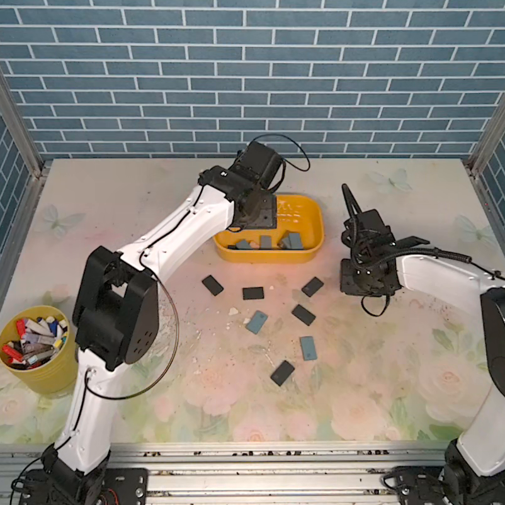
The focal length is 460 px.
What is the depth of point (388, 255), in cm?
69.6
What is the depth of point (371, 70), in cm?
105.6
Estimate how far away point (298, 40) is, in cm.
99.5
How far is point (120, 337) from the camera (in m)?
0.55
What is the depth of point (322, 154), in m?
1.26
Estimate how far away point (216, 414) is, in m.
0.83
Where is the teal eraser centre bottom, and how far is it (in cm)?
(309, 352), 90.1 cm
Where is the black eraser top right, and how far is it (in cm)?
(315, 284), 100.0 cm
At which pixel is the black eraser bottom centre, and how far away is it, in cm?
(279, 376), 87.4 cm
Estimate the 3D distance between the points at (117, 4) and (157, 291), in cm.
65.9
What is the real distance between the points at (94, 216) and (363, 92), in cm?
71.0
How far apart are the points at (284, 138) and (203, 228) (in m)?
0.24
